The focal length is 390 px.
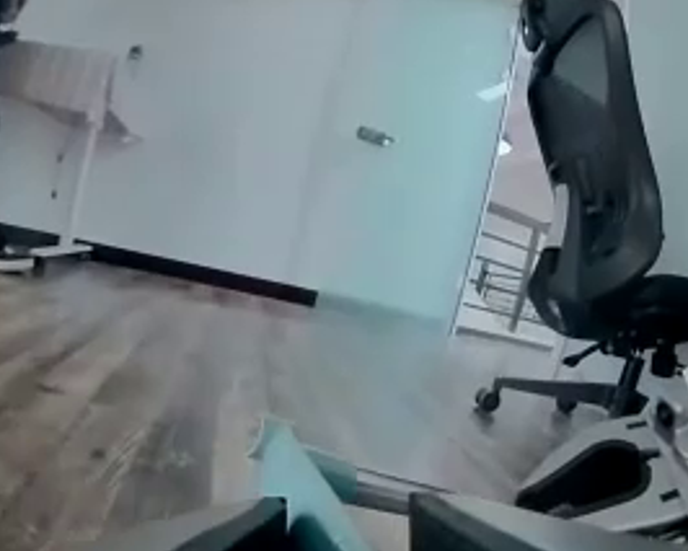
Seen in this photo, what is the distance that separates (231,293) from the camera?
2.020 metres

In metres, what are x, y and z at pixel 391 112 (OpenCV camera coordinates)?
(0.282, -0.968, 2.229)

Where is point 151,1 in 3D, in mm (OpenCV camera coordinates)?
(-1068, -1565, 1839)

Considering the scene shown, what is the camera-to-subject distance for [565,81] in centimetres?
84.0

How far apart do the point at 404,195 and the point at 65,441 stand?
83.91 inches

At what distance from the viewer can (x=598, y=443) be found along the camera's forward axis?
0.244m

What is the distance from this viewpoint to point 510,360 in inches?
77.17

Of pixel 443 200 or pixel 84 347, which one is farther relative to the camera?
pixel 443 200

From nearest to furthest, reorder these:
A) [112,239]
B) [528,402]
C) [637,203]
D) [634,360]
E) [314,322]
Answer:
[637,203] < [634,360] < [528,402] < [314,322] < [112,239]

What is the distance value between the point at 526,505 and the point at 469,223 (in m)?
2.320

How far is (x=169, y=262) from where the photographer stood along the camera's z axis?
6.702 ft

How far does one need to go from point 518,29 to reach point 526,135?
2.519ft

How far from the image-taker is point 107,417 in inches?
19.77

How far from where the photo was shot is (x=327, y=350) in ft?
4.245

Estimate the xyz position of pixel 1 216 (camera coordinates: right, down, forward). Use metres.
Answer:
(-1.918, -0.370, 1.769)

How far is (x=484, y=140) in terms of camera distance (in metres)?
2.375

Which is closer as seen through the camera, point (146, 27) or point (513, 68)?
point (146, 27)

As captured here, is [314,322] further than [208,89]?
No

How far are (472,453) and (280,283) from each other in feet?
5.401

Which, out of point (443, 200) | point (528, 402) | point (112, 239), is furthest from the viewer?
point (443, 200)

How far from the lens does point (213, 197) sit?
2.071 meters

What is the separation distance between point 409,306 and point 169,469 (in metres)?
2.052

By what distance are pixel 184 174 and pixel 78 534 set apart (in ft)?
6.594
